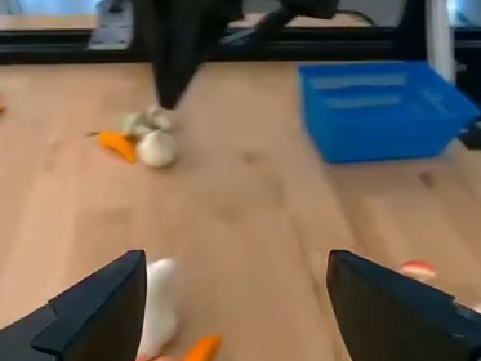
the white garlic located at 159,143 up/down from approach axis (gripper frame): 3 cm down.
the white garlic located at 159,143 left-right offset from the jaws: 5 cm to the left.
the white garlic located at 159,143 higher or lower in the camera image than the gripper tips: Higher.
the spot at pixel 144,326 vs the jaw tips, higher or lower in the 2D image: Lower.
